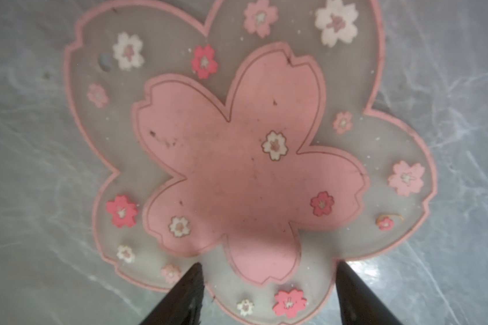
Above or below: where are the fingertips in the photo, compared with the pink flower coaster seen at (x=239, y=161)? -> below
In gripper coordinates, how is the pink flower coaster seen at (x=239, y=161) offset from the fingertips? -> 1.2cm left, 5.2cm up, 1.1cm forward
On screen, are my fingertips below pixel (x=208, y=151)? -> yes
